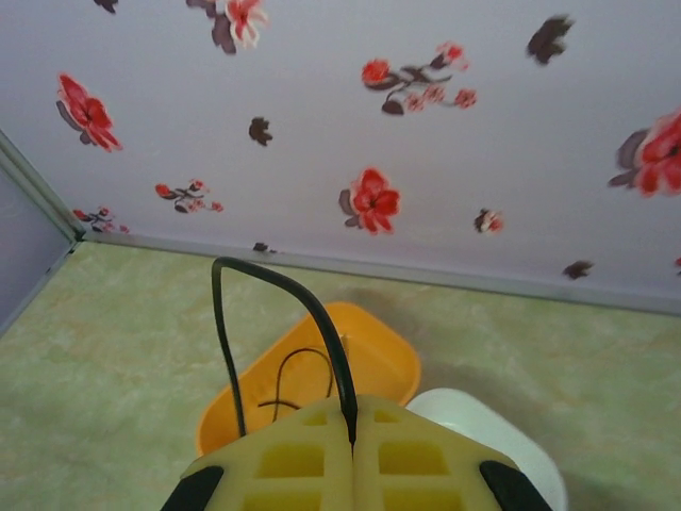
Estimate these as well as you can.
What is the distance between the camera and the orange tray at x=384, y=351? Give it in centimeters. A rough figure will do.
52cm

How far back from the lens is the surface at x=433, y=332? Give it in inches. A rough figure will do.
22in

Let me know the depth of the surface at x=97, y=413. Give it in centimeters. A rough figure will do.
54cm

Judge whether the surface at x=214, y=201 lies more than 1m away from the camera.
no

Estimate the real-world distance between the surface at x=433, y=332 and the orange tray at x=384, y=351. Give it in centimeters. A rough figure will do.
8cm

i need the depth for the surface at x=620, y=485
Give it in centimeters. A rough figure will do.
42cm

